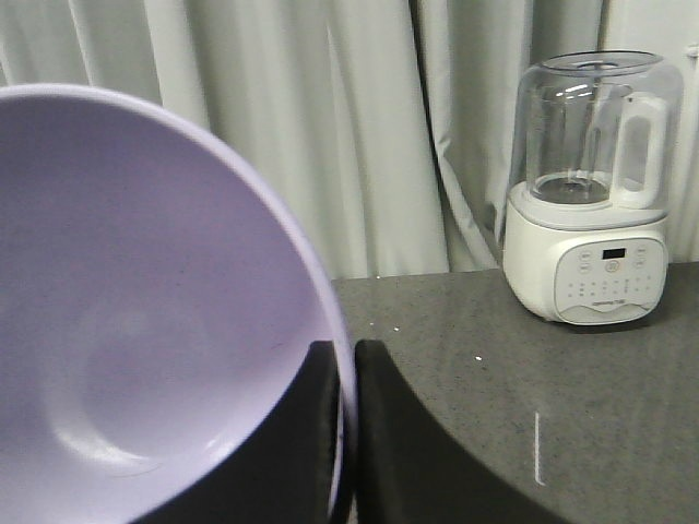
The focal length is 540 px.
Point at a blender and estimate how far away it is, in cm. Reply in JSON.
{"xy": [590, 217], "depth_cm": 71.5}
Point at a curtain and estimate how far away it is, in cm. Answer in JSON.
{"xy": [328, 131], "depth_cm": 87.7}
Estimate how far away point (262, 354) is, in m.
0.16
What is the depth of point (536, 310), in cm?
78.2
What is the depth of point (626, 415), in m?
0.62
